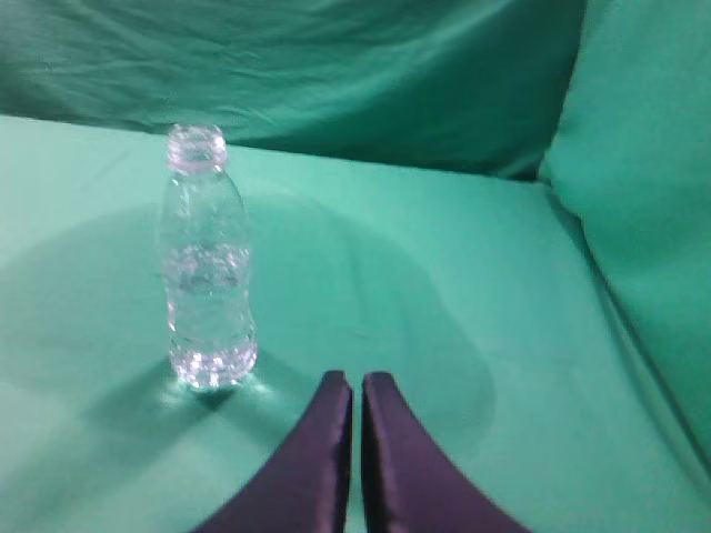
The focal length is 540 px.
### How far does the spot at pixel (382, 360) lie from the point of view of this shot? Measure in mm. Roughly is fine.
Close to 411 millimetres.

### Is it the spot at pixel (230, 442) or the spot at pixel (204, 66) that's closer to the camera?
Should be the spot at pixel (230, 442).

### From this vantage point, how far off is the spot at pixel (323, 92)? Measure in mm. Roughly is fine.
About 722 millimetres.

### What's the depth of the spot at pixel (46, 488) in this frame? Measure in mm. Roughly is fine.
307 millimetres or so.

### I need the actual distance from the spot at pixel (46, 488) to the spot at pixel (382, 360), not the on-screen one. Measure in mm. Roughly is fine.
I get 225 millimetres.

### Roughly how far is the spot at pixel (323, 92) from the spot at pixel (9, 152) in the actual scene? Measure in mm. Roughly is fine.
About 387 millimetres.

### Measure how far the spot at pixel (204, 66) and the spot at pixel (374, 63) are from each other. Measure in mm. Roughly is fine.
I'd say 227 millimetres.

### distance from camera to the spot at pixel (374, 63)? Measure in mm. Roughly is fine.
695 millimetres or so.

